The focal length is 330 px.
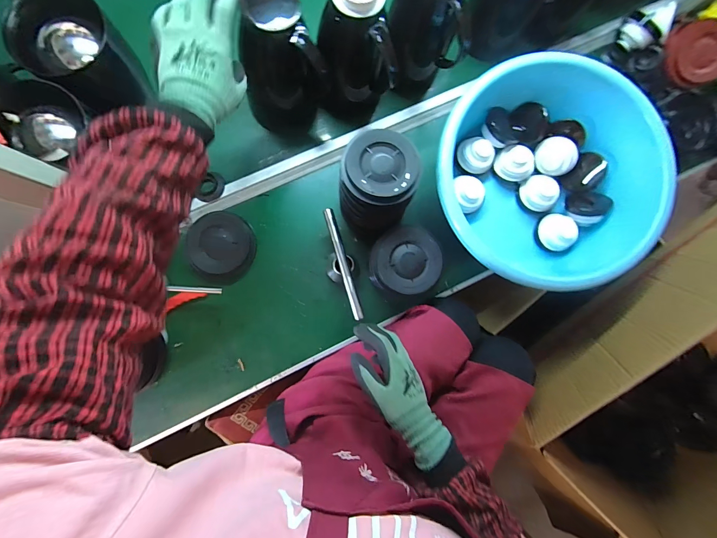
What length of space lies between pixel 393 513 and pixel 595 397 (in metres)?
0.427

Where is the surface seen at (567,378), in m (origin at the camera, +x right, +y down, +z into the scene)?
(0.383, 0.201, 0.596)

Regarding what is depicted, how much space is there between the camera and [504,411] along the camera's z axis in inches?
20.19

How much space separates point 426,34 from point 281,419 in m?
0.640

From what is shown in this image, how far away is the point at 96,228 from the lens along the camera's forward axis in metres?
0.266

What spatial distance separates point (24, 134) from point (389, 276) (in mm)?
534

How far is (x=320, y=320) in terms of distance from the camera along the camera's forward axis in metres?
0.629

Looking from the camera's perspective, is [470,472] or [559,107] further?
[559,107]

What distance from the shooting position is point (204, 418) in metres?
0.595

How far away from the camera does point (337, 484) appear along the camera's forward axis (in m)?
0.286

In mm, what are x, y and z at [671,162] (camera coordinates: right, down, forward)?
(488, -165, 508)

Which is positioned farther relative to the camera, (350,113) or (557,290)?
(350,113)

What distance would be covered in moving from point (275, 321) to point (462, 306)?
35.1 centimetres

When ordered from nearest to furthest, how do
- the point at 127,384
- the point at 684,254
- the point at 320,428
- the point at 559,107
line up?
the point at 127,384, the point at 320,428, the point at 559,107, the point at 684,254

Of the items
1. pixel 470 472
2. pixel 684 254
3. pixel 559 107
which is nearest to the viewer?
pixel 470 472

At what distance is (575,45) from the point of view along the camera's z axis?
0.622 metres

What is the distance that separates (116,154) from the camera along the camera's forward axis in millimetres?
290

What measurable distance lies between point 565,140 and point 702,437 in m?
0.729

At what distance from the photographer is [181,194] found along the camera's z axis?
0.335m

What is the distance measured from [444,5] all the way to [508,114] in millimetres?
239

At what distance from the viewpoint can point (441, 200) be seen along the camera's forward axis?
20.62 inches

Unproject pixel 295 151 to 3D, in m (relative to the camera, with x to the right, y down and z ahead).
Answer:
(-0.121, -0.225, 0.627)

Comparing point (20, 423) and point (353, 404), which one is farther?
point (353, 404)
